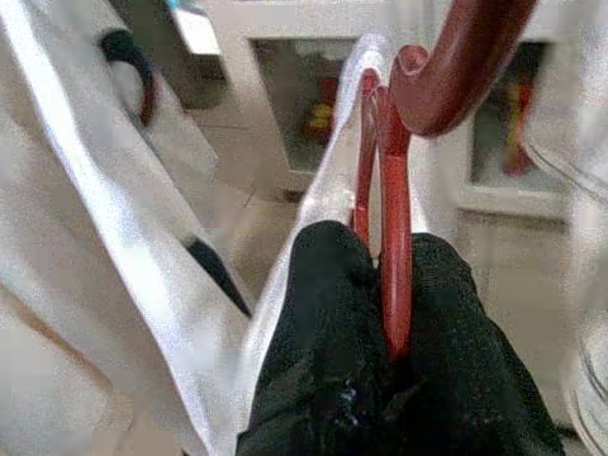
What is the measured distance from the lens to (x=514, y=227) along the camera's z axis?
0.965 metres

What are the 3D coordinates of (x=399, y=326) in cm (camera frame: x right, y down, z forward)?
(1.3, 1.3, 6.7)

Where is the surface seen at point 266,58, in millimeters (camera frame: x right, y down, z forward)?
(-65, -299, 898)

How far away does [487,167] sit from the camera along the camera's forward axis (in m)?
0.946

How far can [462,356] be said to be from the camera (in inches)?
2.42

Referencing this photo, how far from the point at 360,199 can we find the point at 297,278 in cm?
5.4

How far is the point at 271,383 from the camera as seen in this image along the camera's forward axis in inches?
2.49

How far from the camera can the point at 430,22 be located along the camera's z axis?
28.35 inches

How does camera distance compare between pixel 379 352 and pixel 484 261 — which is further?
pixel 484 261

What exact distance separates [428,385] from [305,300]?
1.9cm

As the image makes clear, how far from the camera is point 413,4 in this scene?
707 millimetres

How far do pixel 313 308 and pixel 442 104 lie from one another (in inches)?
1.23

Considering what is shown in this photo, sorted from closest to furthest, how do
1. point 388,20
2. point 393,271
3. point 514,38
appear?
point 514,38 < point 393,271 < point 388,20

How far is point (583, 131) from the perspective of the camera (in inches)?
10.59

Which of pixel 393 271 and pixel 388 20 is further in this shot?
pixel 388 20

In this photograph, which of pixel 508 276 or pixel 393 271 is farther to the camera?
pixel 508 276

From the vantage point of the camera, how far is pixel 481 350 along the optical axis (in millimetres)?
62

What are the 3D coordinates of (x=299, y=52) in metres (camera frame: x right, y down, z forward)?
(-0.007, -0.311, 0.895)

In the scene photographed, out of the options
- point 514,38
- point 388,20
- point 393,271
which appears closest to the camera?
point 514,38

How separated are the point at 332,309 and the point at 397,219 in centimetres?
1.6

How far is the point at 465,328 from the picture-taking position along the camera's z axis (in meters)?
0.064
